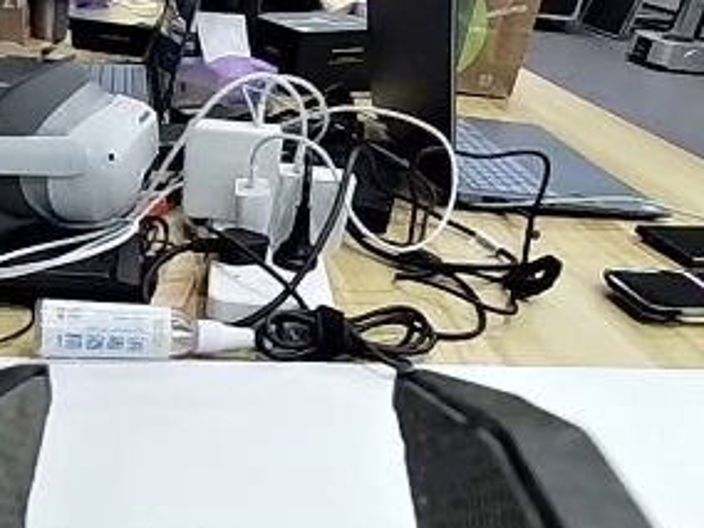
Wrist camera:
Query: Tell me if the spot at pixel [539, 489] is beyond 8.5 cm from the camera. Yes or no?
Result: no
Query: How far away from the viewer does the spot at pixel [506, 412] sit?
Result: 7.8 cm
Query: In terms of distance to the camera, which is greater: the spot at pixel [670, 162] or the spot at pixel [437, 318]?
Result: the spot at pixel [670, 162]
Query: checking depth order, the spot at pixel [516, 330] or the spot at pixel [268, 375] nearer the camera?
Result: the spot at pixel [268, 375]
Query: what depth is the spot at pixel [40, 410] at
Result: 9.0 cm
